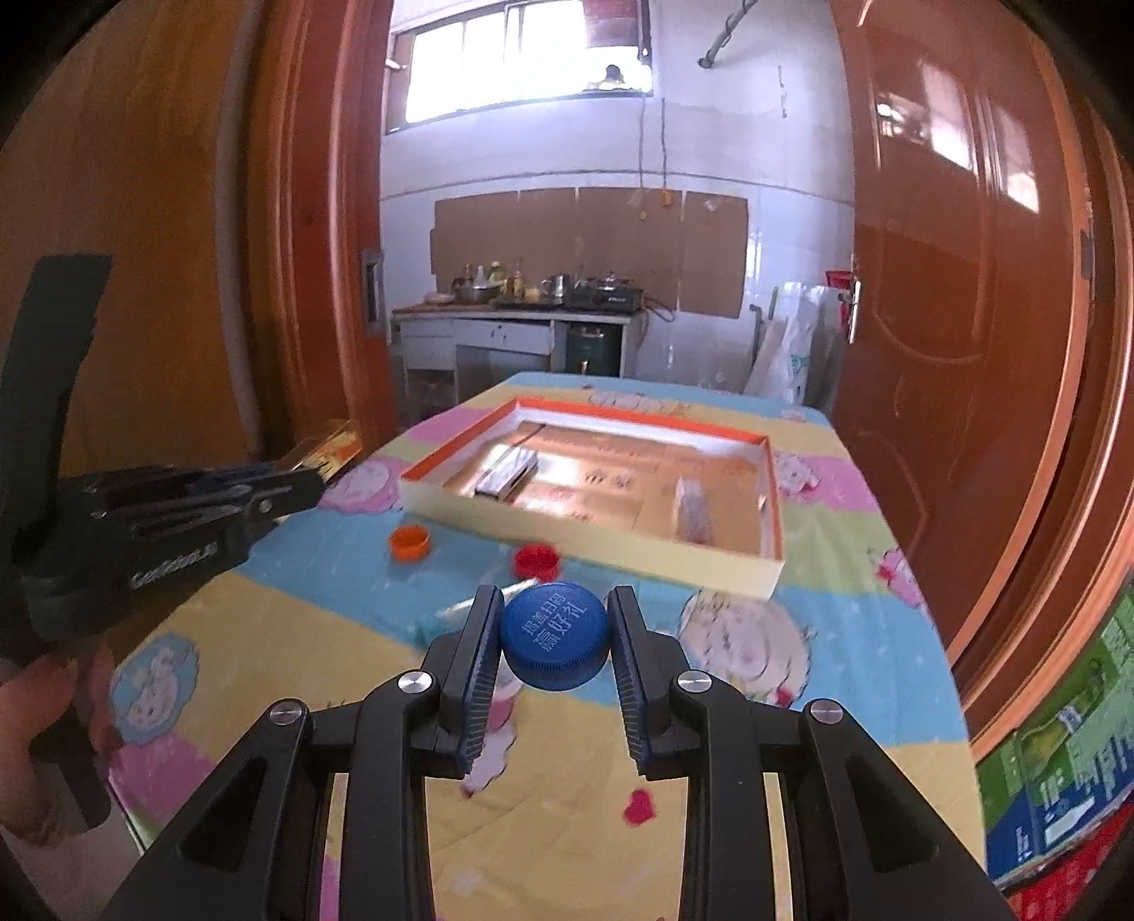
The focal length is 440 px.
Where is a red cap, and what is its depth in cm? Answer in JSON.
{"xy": [536, 560], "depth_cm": 29.5}
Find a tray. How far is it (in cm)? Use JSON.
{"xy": [602, 539], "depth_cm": 29.0}
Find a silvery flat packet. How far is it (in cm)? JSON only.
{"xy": [506, 472], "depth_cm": 39.2}
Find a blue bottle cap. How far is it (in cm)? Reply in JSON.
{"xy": [554, 635], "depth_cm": 10.5}
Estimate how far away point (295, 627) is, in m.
0.23
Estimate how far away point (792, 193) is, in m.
1.60
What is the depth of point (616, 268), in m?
2.08
